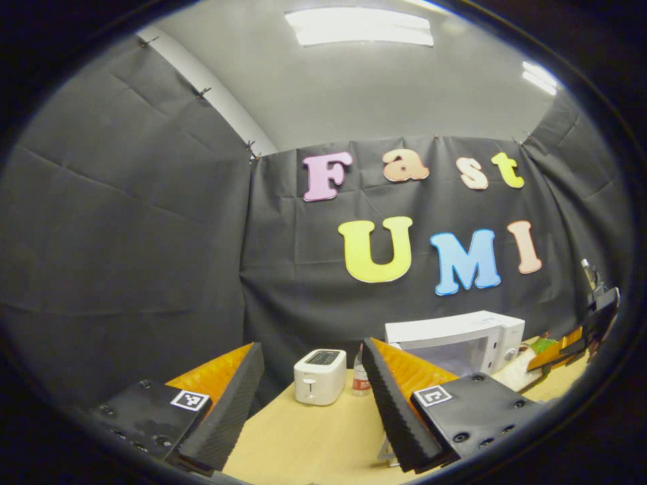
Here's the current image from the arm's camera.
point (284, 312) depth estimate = 37 inches.
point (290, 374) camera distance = 33 inches.
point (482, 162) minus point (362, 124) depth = -47 inches.
